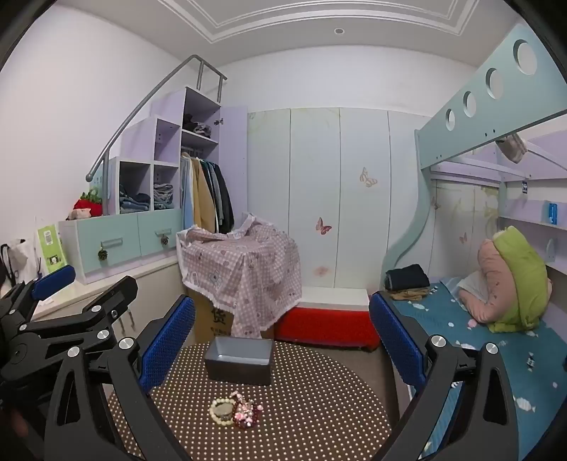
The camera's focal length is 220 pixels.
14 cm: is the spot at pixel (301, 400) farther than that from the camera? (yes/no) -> Yes
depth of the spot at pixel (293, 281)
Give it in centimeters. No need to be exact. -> 155 cm
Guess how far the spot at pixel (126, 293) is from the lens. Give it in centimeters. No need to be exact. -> 12 cm
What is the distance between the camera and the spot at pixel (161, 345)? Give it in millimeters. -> 73 mm
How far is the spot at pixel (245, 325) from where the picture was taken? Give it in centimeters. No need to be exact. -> 102 cm
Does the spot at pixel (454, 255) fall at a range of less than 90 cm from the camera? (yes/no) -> No
